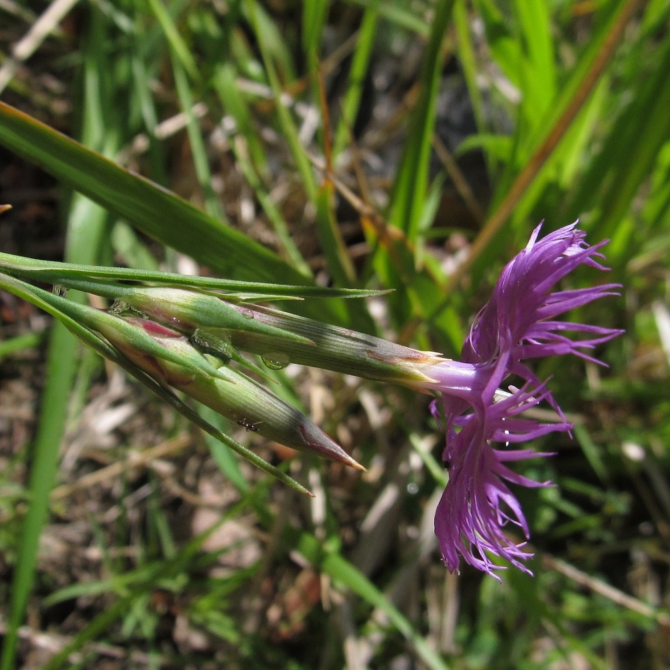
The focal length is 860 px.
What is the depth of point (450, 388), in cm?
8.9
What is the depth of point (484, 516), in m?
0.087
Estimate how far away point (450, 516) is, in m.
0.085
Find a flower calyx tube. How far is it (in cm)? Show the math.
Pixel: (228, 392)
Endpoints: (124, 319), (364, 468)
Size in pixels = sqrt((364 - 124)^2 + (468 - 319)^2) = 282 px
Actual size ≈ 2.7 cm
Depth = focal length * actual size / size in pixels = 860 * 2.7 / 282 = 8.2 cm
